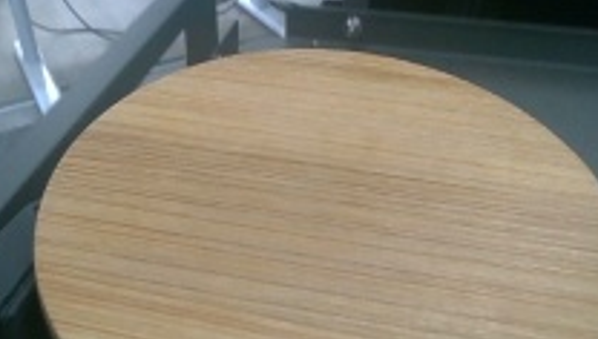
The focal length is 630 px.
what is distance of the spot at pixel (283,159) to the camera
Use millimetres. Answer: about 77 mm
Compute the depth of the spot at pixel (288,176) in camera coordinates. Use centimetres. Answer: about 7.5 cm
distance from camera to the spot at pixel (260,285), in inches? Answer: about 2.5 in
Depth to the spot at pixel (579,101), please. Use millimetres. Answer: about 291 mm
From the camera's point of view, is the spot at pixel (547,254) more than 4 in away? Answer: no
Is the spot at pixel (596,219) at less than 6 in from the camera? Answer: yes
